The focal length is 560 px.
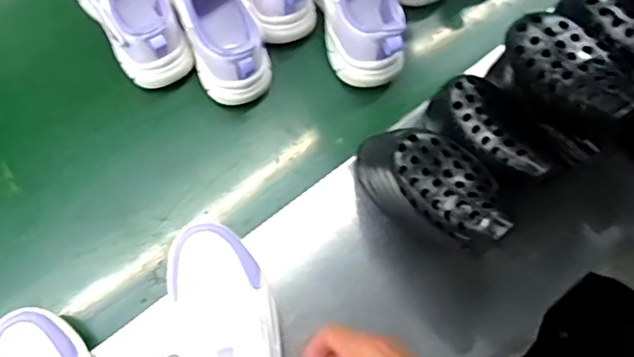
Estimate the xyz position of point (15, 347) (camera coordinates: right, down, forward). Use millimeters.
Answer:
(-270, 151, 482)

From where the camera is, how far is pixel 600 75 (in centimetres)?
50.5

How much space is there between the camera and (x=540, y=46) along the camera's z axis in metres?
0.533

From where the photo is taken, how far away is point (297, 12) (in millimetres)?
638

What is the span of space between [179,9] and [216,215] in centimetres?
23.6

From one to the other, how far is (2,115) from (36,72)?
66mm

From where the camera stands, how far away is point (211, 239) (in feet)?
1.746

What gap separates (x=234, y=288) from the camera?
0.525m

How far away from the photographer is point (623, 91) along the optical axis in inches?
19.35

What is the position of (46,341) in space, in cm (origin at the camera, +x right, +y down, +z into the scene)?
(-24.4, 14.7, 49.0)

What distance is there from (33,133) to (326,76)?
35.4 cm

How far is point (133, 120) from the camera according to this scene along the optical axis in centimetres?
62.9

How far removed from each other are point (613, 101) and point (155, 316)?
0.445m

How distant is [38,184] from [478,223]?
0.462 m

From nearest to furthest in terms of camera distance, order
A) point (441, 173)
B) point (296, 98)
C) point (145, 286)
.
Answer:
point (441, 173)
point (145, 286)
point (296, 98)

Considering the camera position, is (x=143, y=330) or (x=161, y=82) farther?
(x=161, y=82)

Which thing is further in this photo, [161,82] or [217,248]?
[161,82]

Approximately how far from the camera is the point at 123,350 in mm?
559

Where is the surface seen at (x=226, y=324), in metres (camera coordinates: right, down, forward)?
(-0.085, 0.134, 0.523)

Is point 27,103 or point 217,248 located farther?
point 27,103

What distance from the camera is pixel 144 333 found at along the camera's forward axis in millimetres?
550

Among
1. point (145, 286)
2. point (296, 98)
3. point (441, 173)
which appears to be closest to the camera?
point (441, 173)

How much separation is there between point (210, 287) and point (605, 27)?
0.457 metres
